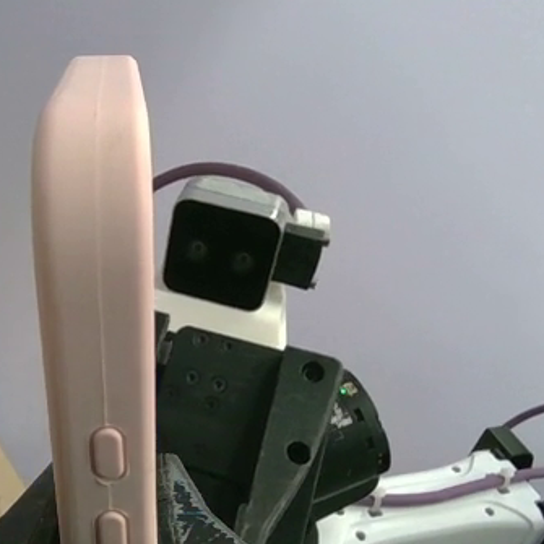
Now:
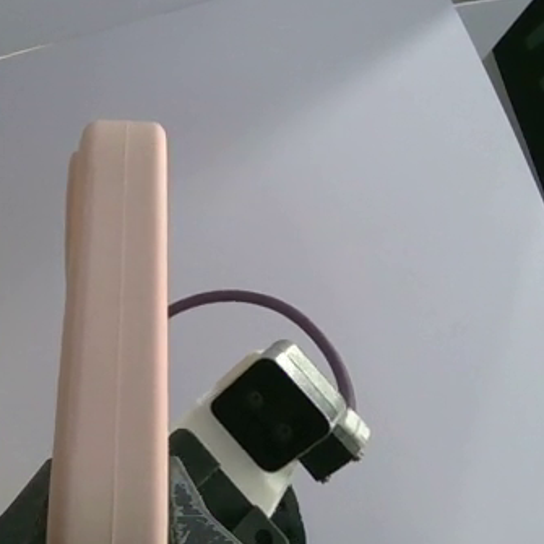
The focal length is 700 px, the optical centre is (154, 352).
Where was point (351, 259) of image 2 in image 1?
[424, 53]
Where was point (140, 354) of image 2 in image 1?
moved
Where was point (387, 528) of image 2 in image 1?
[532, 345]
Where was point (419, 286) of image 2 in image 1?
[514, 59]
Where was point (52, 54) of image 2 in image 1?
out of view
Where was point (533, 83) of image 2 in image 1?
out of view
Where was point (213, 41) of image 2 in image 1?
out of view
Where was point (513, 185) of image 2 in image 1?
out of view
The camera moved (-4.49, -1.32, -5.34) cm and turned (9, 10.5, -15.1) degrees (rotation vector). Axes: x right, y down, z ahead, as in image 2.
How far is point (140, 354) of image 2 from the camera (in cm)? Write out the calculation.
Match in image 1: it moved, so can't triangulate
Depth by eye ~ 7.9 cm
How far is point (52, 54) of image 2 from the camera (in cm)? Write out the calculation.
Match in image 1: out of view, so can't triangulate
Depth by eye ~ 91.2 cm
